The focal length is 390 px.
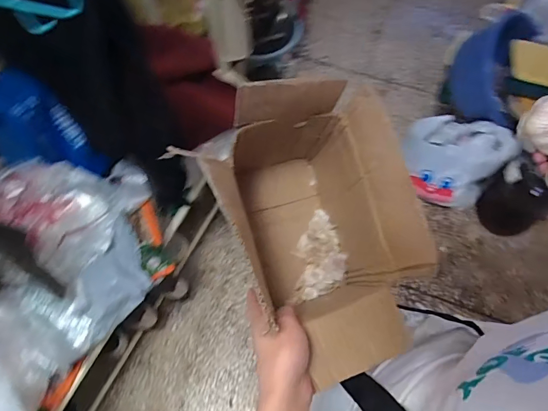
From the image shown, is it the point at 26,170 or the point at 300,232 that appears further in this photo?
the point at 26,170

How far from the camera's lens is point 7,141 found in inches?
39.60

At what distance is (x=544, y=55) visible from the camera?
1.363 metres

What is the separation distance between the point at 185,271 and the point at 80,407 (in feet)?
1.675

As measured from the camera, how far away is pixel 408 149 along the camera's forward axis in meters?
1.430

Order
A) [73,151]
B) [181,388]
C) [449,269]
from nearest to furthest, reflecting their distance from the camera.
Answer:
1. [73,151]
2. [181,388]
3. [449,269]

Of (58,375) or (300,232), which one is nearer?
(300,232)

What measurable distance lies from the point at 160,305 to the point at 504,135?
132.0 centimetres

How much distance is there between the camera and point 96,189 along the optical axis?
41.89 inches

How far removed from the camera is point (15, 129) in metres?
1.007

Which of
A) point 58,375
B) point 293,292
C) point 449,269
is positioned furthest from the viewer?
point 449,269

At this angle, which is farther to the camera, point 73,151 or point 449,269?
point 449,269

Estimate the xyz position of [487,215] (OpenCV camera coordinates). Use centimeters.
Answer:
(78.8, 3.5, 143.7)

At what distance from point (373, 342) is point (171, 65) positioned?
982 mm

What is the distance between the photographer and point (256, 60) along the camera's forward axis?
1755mm

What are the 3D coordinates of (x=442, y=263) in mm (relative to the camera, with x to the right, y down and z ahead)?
(629, 216, 1454)

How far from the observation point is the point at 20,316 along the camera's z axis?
0.870 m

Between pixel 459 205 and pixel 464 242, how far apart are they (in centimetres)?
14.8

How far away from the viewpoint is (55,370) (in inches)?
34.02

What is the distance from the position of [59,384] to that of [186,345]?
459mm

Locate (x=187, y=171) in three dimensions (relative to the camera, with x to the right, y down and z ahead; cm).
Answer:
(-19.5, -7.6, 87.9)

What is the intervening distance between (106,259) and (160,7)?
76.7 centimetres

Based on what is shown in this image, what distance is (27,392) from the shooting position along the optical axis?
78.5 centimetres
